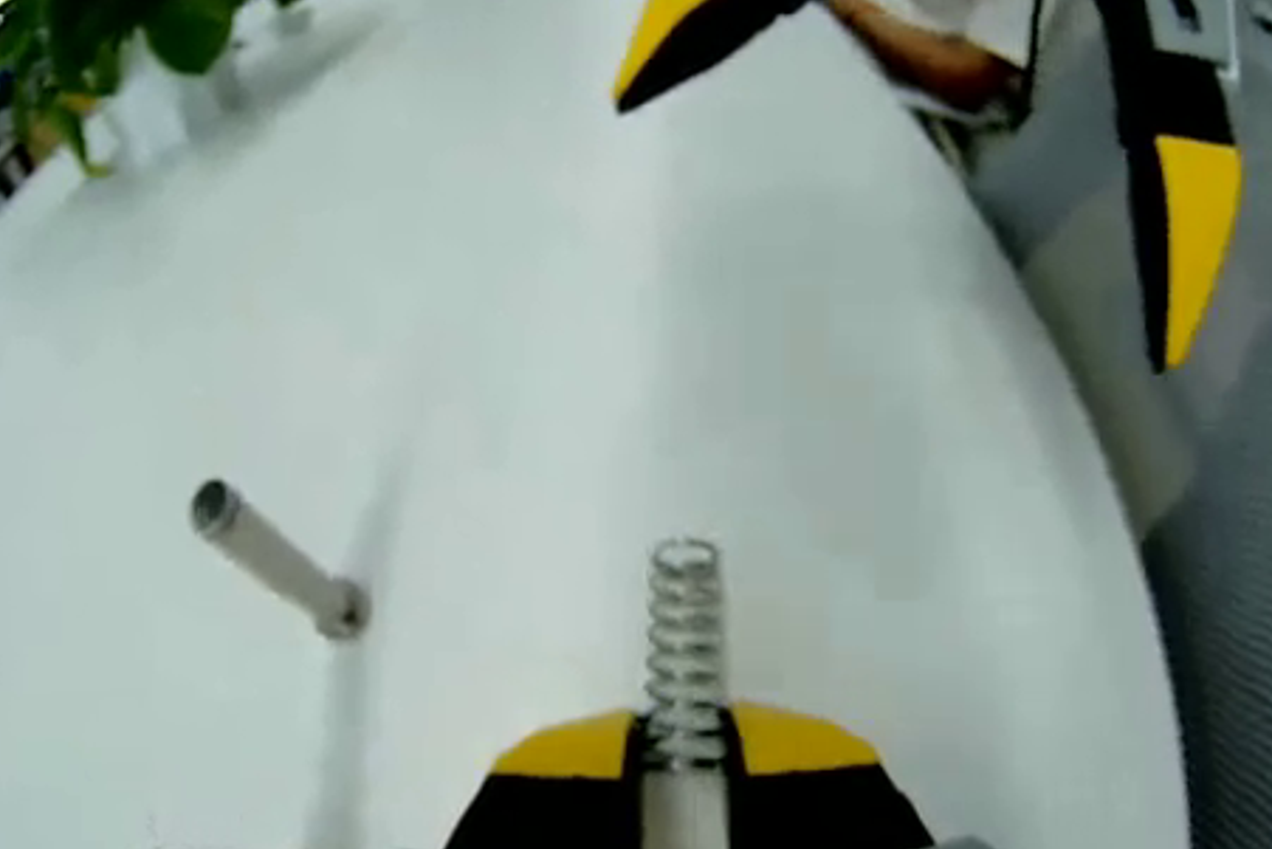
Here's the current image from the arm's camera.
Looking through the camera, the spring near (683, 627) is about 124 millimetres away.
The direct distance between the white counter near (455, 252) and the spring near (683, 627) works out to 166 millimetres.
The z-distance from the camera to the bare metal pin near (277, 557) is 101 millimetres.
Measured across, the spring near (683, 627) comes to 16 millimetres.
